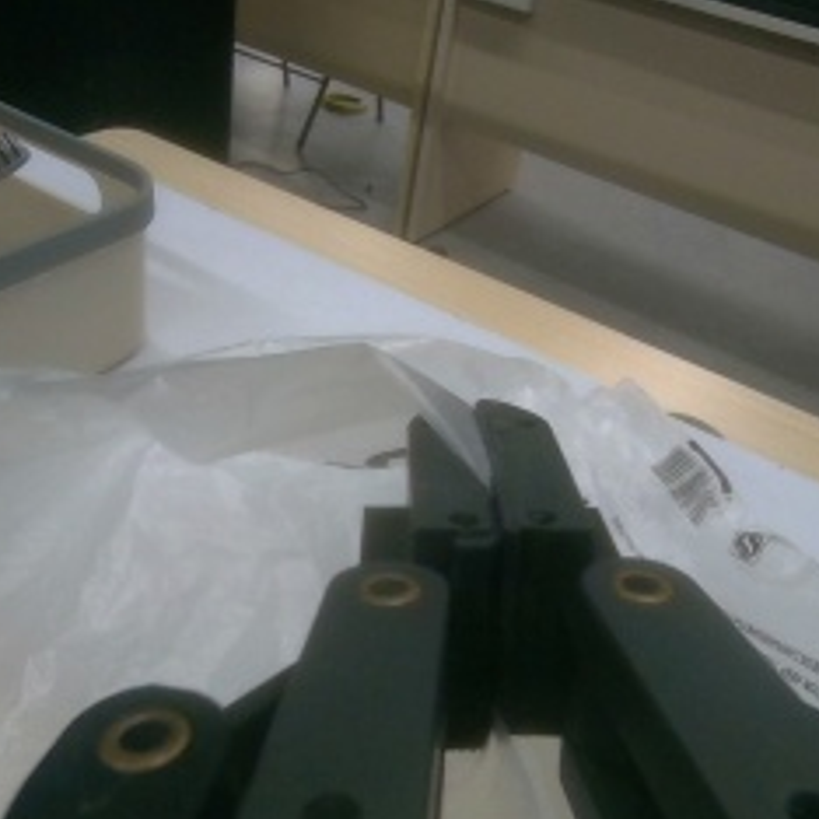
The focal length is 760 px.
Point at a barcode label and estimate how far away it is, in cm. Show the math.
Location: (687, 474)
Endpoints: (671, 451), (717, 513)
Size in pixels = sqrt((717 - 671)**2 + (513 - 451)**2) = 77 px
True size ~ 3.4 cm
Distance = focal length * true size / size in pixels = 760 * 3.4 / 77 = 33.6 cm
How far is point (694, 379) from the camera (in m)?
0.501
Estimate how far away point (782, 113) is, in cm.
138.7
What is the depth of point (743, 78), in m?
1.388
